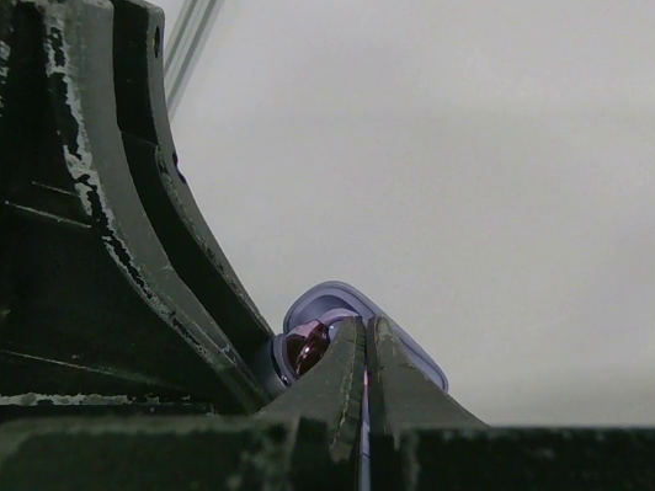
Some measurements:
Which has the larger depth value, the spot at <24, 163> or the spot at <288, 273>? Reply in plain English.
Answer:
The spot at <288, 273>, it's more distant.
How far away does the spot at <24, 339> sit from the point where this was shot (cm)? No need to be exact. Reply in plain English.
Answer:
Around 11 cm.
How far is the spot at <63, 196> from me, looking through this camera (cm)? No need to be exact. Reply in plain English.
Answer:
11 cm or so.
